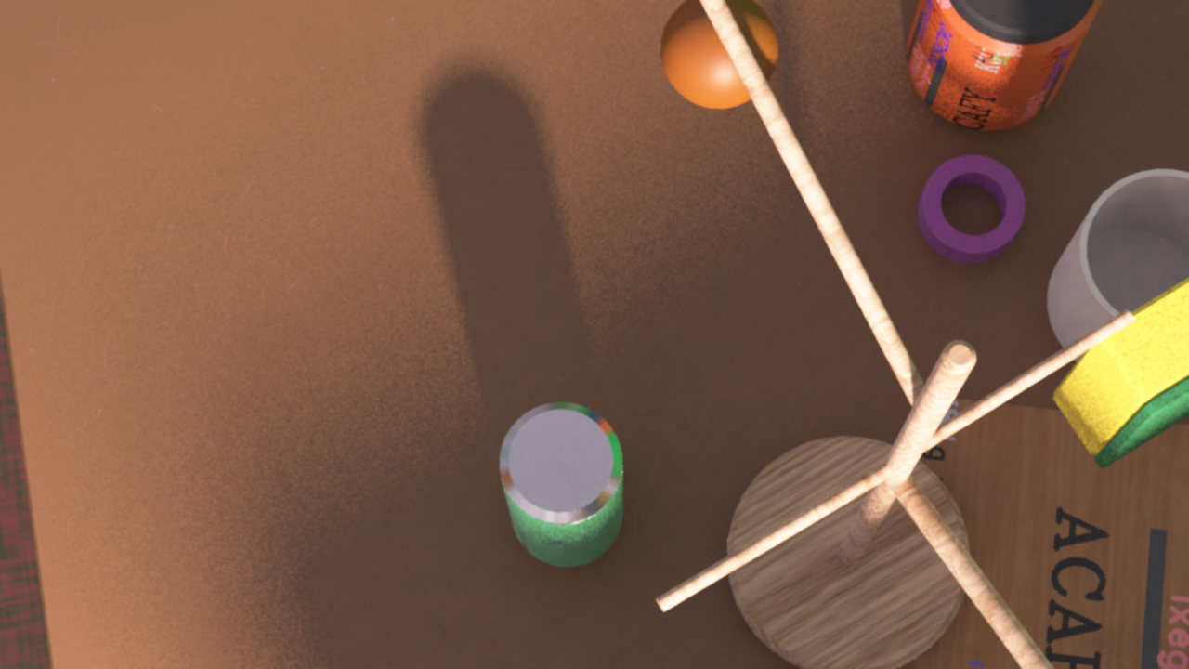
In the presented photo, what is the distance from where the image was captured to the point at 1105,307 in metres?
1.149

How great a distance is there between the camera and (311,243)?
1.256 m

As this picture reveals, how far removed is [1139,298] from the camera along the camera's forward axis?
4.069ft

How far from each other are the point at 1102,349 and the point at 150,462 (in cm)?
48.6

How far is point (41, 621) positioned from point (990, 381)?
106.8 centimetres

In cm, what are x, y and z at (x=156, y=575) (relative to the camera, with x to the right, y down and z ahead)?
(-20.9, 11.5, 121.7)

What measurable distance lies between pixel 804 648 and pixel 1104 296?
0.229 m

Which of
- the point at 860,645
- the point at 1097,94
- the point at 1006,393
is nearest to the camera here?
the point at 1006,393

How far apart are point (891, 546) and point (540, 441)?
20.2 centimetres

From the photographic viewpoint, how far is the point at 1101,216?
120.8 cm

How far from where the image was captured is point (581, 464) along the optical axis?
1.092 meters

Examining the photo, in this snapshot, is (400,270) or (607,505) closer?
(607,505)

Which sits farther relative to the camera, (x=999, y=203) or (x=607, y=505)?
(x=999, y=203)

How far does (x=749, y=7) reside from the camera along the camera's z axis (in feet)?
2.870

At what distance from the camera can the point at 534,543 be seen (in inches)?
45.91

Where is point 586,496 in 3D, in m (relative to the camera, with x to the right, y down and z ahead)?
(-0.003, 0.069, 1.088)

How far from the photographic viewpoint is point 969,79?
119.9 cm

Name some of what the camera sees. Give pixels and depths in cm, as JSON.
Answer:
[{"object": "ball", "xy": [708, 57], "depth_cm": 86.8}]
